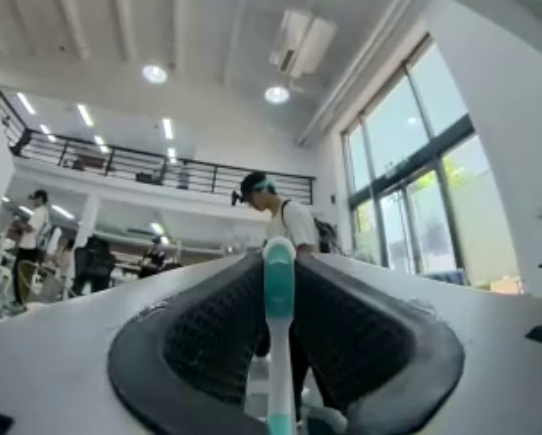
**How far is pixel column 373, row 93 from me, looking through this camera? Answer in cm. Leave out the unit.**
458.2

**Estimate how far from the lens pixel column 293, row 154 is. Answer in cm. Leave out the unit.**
645.9

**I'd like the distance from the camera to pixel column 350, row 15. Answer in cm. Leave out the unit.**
387.1

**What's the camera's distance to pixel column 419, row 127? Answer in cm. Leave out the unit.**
364.8

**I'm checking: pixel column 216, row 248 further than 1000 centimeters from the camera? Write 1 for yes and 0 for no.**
0

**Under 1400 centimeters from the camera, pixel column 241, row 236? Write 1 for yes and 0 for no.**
1

